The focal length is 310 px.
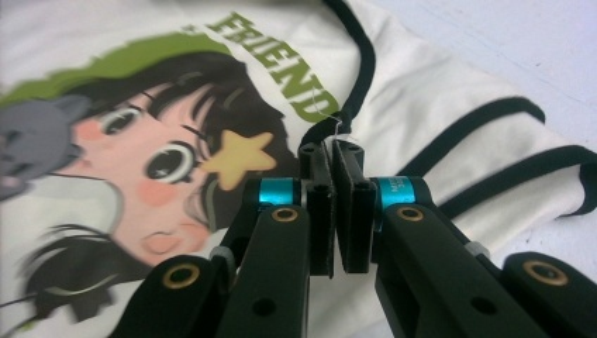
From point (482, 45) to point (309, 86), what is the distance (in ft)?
0.44

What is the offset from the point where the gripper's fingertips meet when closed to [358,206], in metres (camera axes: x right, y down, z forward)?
(0.007, 0.003, -0.033)

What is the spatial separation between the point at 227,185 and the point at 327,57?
0.372ft

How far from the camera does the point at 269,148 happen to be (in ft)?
0.51

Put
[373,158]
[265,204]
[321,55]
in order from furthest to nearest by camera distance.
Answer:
[321,55], [373,158], [265,204]

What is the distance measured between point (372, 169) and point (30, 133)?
17.8 centimetres

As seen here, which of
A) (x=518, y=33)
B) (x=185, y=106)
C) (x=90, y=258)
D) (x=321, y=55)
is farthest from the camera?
(x=518, y=33)

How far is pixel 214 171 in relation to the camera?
147mm

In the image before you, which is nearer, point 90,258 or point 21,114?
point 90,258

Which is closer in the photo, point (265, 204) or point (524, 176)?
point (265, 204)

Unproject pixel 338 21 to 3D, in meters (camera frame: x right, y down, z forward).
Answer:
(0.031, -0.111, 0.232)

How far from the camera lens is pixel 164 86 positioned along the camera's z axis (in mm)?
182

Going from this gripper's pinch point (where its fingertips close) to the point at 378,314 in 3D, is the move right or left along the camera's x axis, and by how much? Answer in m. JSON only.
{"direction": "right", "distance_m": 0.020}

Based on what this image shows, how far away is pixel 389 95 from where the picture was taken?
0.18m

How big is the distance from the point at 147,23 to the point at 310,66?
0.442ft

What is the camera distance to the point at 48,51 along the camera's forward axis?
206 mm

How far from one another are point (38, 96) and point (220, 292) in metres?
0.19

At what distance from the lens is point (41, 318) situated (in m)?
0.11

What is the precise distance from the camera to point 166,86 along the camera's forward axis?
7.16 inches

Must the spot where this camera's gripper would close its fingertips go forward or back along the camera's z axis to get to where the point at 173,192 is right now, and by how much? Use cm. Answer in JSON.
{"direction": "forward", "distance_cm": 2.8}

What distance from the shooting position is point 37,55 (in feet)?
0.67

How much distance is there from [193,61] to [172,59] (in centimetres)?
1.4

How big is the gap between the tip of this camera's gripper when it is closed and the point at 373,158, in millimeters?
50

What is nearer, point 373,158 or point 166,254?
point 166,254

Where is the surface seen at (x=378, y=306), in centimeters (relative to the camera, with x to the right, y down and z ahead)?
(2.9, 5.1, 11.2)

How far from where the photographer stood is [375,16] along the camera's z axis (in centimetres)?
23.8

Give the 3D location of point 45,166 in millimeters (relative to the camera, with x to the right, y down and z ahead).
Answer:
(-122, -1, 147)
